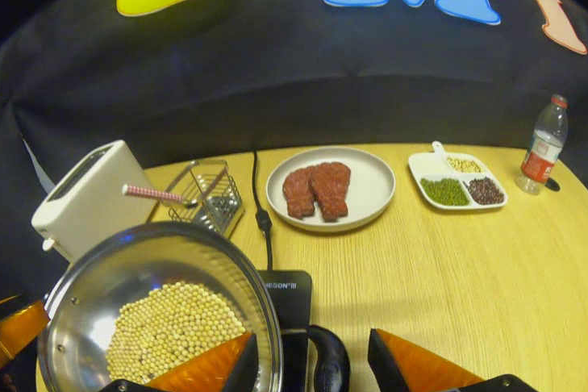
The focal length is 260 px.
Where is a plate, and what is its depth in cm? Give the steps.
Position in the image: (372, 179)
Opposite edges: (265, 189), (394, 189)
Size in the image = 394 − 265 = 129 px
Real size ≈ 20.7 cm
Depth = focal length × real size / size in the image = 260 × 20.7 / 129 = 41.7 cm
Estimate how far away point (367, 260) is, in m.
0.322
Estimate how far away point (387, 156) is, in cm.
47.9
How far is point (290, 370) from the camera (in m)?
0.188
